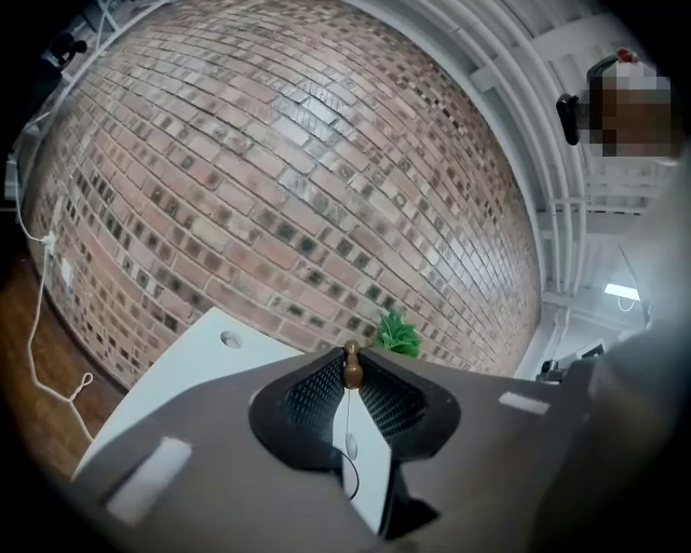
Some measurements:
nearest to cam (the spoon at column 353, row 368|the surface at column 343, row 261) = The spoon at column 353, row 368.
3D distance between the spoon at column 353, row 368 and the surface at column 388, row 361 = 0.03 meters.
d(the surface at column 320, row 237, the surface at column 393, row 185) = 0.30 meters.
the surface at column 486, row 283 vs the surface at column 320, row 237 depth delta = 0.32 meters.
